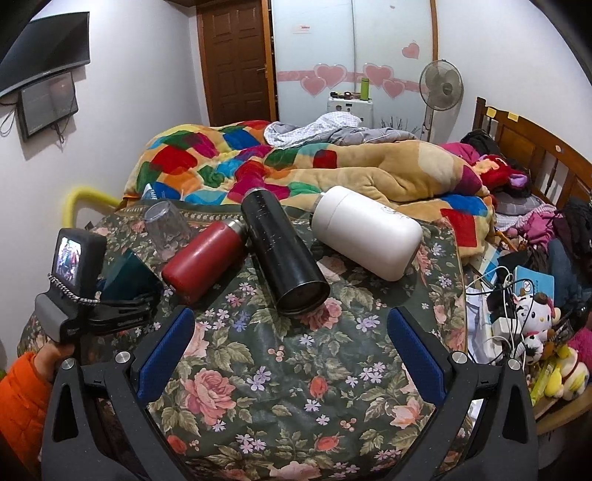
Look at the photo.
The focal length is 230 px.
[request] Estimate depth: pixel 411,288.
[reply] Pixel 411,288 lies at roughly 10.4 inches from the camera.
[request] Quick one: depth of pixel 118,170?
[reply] The picture puts pixel 118,170 at a depth of 48.9 inches.
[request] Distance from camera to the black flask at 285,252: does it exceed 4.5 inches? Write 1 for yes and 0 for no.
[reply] 1
